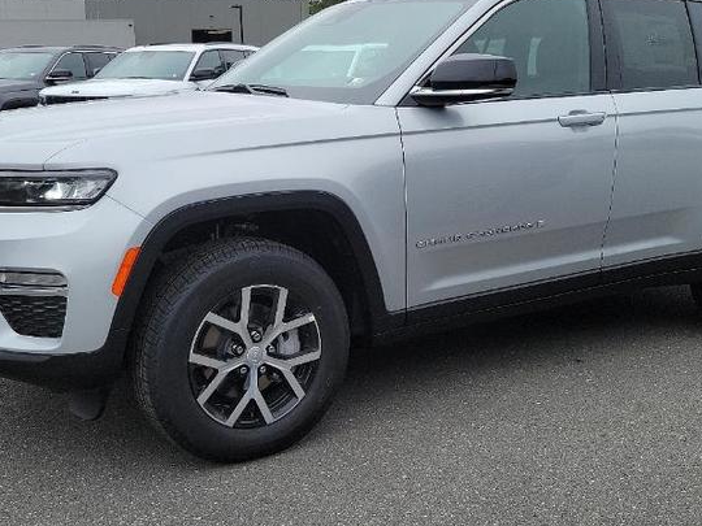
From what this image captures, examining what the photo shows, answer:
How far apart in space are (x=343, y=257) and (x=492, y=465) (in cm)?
98

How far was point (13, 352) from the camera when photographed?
328 centimetres

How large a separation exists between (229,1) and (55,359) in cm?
7024

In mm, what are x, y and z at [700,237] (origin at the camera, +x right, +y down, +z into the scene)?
(1773, -132, 4854)

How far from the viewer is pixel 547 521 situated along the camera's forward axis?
317cm

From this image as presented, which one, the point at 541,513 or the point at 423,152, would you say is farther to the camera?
the point at 423,152

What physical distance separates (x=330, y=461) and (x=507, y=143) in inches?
59.1

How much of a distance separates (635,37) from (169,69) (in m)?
8.99

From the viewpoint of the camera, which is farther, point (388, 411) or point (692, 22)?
point (692, 22)

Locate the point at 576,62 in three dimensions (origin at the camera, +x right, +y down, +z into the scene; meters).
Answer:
(1.05, -0.93, 4.44)

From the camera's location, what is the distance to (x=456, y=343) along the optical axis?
5.12 meters

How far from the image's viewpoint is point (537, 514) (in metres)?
3.22

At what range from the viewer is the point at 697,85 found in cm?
484

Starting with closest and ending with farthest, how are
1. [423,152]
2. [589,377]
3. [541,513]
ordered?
[541,513], [423,152], [589,377]

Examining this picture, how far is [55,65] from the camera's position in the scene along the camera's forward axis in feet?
48.4

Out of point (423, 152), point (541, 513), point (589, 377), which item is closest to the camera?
point (541, 513)

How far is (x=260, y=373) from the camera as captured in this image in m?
3.60

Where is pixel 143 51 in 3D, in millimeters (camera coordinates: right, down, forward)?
(-2883, -2949, 13426)

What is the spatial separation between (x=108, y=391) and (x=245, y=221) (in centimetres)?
80

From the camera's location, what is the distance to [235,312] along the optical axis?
3.49 m

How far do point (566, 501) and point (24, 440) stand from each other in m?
2.12

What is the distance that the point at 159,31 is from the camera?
6987cm

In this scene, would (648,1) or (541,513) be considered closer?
(541,513)
